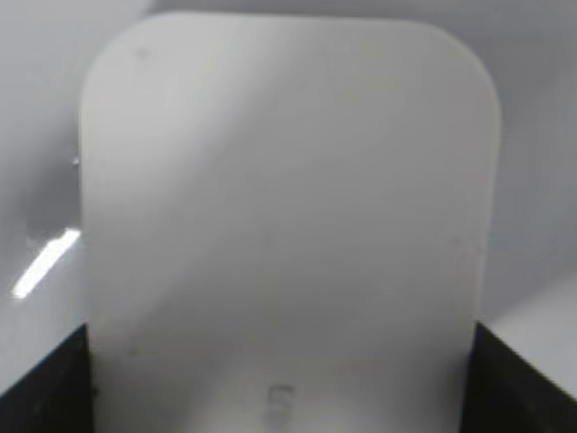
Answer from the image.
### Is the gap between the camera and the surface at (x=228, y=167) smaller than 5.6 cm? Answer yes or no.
No

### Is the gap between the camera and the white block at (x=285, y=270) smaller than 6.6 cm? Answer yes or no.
No

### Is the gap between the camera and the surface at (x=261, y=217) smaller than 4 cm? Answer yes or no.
No

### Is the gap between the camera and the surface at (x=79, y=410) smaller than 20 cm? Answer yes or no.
Yes

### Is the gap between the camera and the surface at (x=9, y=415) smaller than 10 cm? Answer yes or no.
Yes

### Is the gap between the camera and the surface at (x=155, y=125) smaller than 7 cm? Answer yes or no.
No

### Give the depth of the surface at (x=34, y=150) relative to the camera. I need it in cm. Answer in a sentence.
The camera is 12.9 cm from the surface at (x=34, y=150).

